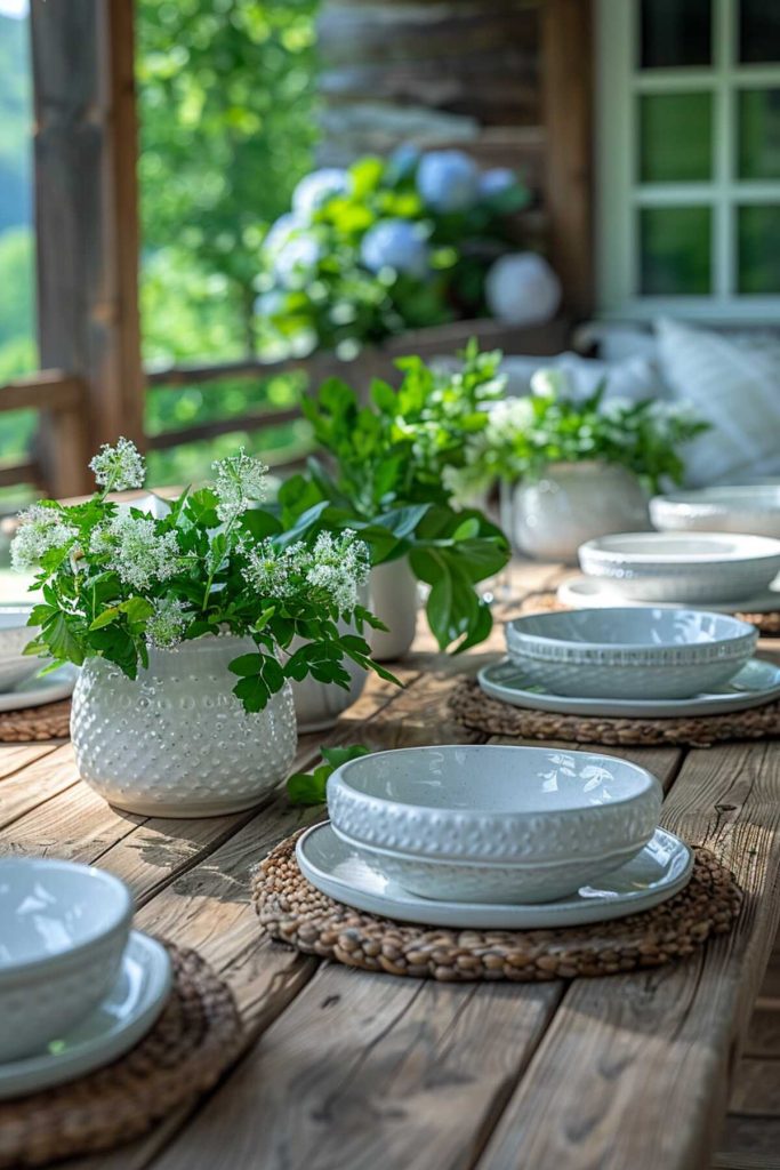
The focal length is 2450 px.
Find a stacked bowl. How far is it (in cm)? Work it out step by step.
Location: (492, 819)
Edges: (331, 816), (657, 823)
Apparent size = √((657 − 331)² + (823 − 816)²) = 326 px
Real size ≈ 21.7 cm
Depth = focal length × real size ÷ apparent size = 2450 × 21.7 ÷ 326 = 163.1 cm
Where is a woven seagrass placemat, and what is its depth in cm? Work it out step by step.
Location: (491, 948)
Edges: (263, 928), (723, 931)
Apparent size = √((723 − 263)² + (931 − 928)²) = 460 px
Real size ≈ 30.4 cm
Depth = focal length × real size ÷ apparent size = 2450 × 30.4 ÷ 460 = 161.9 cm
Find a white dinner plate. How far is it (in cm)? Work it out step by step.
Location: (492, 916)
Edges: (303, 874), (682, 888)
Apparent size = √((682 − 303)² + (888 − 874)²) = 379 px
Real size ≈ 25.9 cm
Depth = focal length × real size ÷ apparent size = 2450 × 25.9 ÷ 379 = 167.4 cm
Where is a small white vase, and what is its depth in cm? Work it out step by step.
Location: (181, 734)
Edges: (70, 722), (295, 743)
Apparent size = √((295 − 70)² + (743 − 722)²) = 226 px
Real size ≈ 17.5 cm
Depth = focal length × real size ÷ apparent size = 2450 × 17.5 ÷ 226 = 189.7 cm
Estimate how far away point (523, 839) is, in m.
1.596
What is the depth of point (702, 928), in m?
1.637
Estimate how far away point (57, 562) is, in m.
1.859
